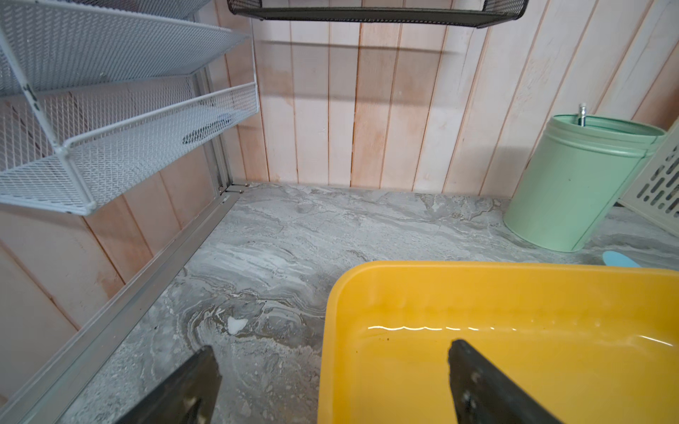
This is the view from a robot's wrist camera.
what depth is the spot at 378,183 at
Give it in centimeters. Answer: The spot at 378,183 sits about 50.4 cm away.
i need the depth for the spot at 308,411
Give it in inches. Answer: It's roughly 7.4 in from the lens.
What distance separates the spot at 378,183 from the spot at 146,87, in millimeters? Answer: roughly 407 mm
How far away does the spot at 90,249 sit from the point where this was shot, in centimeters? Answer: The spot at 90,249 sits about 28.9 cm away.
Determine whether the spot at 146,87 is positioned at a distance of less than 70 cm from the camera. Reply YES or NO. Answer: YES
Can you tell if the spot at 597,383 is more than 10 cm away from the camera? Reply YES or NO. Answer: YES
